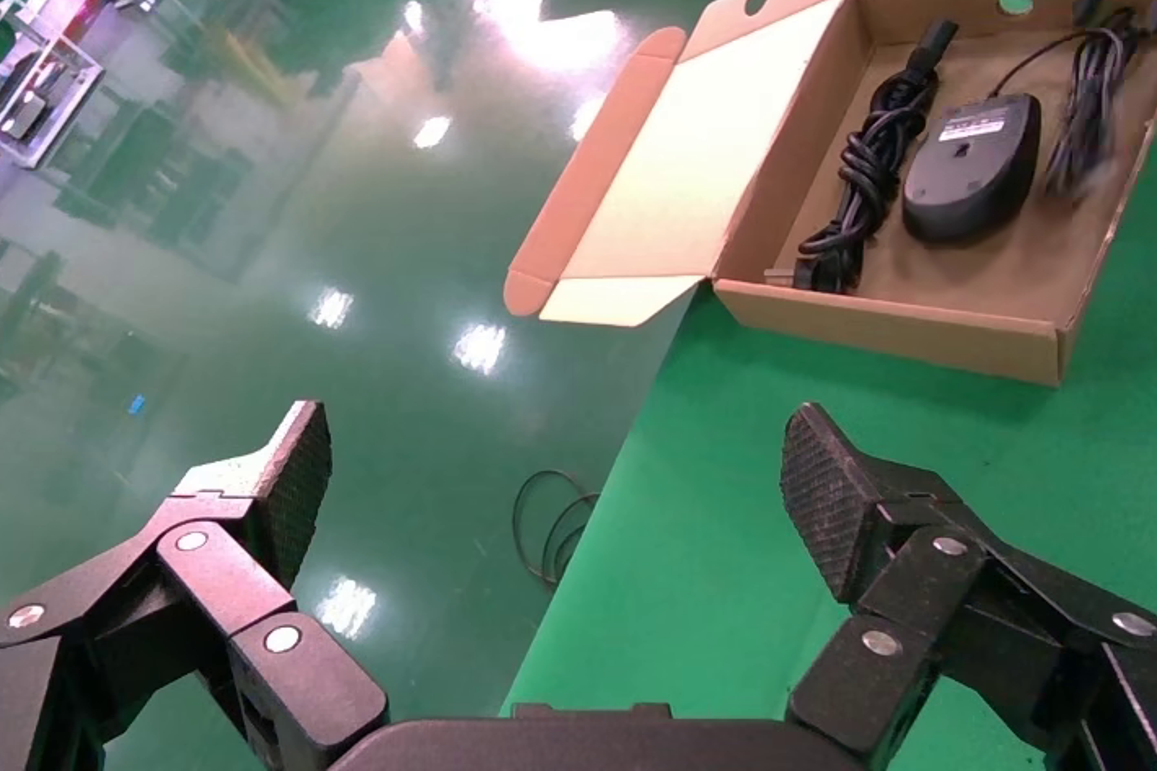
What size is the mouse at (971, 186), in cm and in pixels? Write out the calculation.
Actual size ≈ 7.9 cm
Endpoints: (971, 105), (971, 238)
Apparent size = 238 − 105 = 133 px
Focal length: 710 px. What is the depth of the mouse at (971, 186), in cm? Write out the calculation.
Distance from the camera = focal length × actual size / apparent size = 710 × 7.9 / 133 = 42.2 cm
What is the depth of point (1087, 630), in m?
0.090
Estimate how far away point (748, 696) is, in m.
0.387
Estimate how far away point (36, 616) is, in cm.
9.2
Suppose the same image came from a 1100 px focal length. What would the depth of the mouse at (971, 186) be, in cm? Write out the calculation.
Distance from the camera = focal length × actual size / apparent size = 1100 × 7.9 / 133 = 65.3 cm
